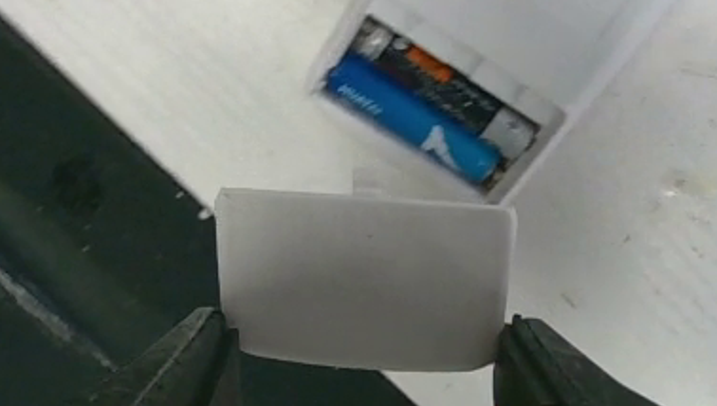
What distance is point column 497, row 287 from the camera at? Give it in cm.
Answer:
13.5 centimeters
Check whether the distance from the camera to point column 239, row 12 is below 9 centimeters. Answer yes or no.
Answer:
No
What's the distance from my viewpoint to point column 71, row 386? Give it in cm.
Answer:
25.4 centimeters
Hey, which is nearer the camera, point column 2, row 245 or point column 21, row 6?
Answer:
Point column 21, row 6
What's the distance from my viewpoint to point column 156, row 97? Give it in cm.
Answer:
20.6 centimeters
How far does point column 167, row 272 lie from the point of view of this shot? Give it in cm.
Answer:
23.1 centimeters
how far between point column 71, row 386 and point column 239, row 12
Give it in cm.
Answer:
13.2 centimeters
